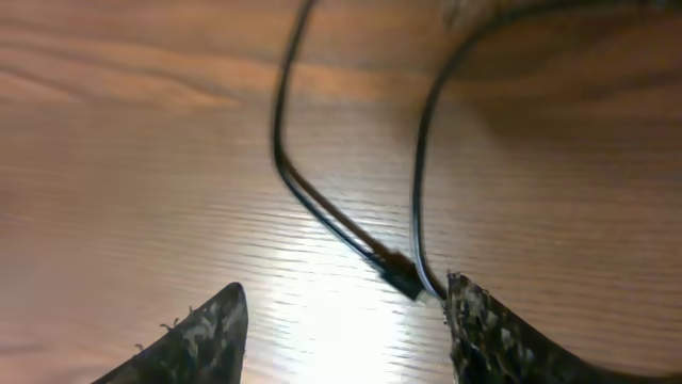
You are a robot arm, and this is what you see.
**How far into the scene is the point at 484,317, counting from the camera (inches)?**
Roughly 2.8 in.

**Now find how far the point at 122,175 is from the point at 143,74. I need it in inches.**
The distance is about 2.5 in.

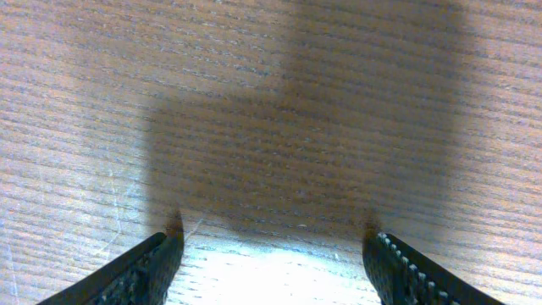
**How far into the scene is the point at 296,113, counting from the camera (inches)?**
Roughly 3.5 in.

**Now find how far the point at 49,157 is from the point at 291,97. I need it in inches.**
The distance is about 3.2 in.

